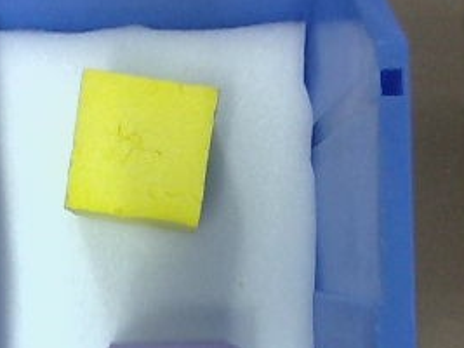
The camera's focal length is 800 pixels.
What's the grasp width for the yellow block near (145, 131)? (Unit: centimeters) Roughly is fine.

6 centimeters

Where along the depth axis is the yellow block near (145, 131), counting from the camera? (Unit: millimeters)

345 millimeters

